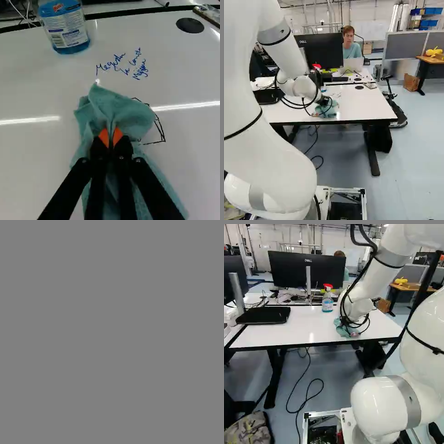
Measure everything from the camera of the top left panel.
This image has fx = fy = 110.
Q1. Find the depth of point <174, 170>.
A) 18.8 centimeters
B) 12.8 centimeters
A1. A) 18.8 centimeters

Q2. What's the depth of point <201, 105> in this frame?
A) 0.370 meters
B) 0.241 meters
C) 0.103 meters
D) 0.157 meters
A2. B) 0.241 meters

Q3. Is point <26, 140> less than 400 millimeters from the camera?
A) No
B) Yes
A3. B) Yes

